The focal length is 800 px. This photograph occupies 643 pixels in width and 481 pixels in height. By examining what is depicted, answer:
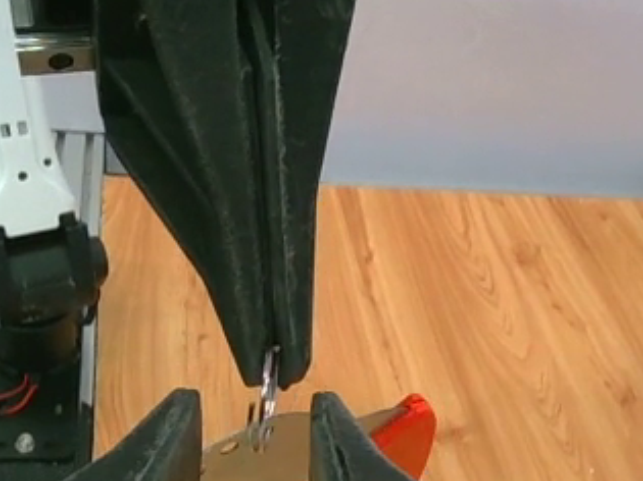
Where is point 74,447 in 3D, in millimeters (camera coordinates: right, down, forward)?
(-179, 150, 558)

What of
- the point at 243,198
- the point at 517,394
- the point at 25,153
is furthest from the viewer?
the point at 517,394

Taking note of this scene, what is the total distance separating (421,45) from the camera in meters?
0.844

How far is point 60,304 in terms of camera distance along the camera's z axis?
1.730ft

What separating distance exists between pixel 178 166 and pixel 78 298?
391mm

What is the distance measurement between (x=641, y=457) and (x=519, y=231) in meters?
0.286

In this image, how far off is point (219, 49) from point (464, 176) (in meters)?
0.847

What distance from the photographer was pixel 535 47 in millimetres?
868

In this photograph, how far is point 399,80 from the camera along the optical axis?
867 millimetres

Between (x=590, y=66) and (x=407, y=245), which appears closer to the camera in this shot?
(x=407, y=245)

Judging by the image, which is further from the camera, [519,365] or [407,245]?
[407,245]

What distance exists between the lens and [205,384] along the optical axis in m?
0.634

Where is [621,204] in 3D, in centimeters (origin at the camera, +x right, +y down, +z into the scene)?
(34.9, -4.0, 94.6)

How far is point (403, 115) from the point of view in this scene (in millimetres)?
897

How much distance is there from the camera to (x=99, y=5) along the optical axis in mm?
163

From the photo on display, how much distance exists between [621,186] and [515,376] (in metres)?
0.420

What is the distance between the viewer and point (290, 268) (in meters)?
0.161

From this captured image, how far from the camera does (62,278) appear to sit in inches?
20.46

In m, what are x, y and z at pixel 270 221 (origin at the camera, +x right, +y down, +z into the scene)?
(-0.010, -0.004, 0.159)

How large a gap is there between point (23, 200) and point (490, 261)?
485mm

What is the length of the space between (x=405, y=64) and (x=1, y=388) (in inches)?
20.46

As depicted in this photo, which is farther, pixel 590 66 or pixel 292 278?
pixel 590 66

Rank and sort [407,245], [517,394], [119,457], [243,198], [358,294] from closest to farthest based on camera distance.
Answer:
[119,457] < [243,198] < [517,394] < [358,294] < [407,245]
